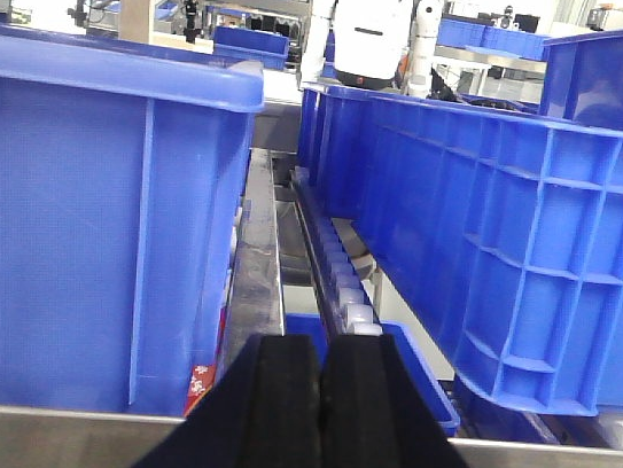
Looking at this photo, what's the depth of the steel shelf rail located at 61,452? around 239 millimeters
Is it the spot at pixel 23,280 or the spot at pixel 504,293 that's closer to the camera? the spot at pixel 23,280
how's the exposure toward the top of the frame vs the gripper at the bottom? The top background is bright and the gripper at the bottom is very dark.
Can you tell how far the spot at pixel 161,268 is from the camera? around 250 millimeters
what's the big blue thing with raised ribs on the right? a plastic bin
If you stretched a string from the spot at pixel 52,101 straight to the steel shelf rail located at 61,452, how long would it be? around 143 millimeters
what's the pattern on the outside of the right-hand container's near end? a grid of raised ribs
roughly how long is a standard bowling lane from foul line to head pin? It's about 18.3 m, or 60 feet.
